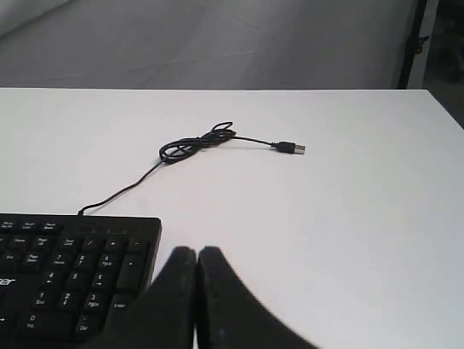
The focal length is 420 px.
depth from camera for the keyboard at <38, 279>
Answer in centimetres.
30.5 cm.
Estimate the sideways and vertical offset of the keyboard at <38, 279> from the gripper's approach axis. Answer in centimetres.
11.0 cm left; 10.0 cm down.
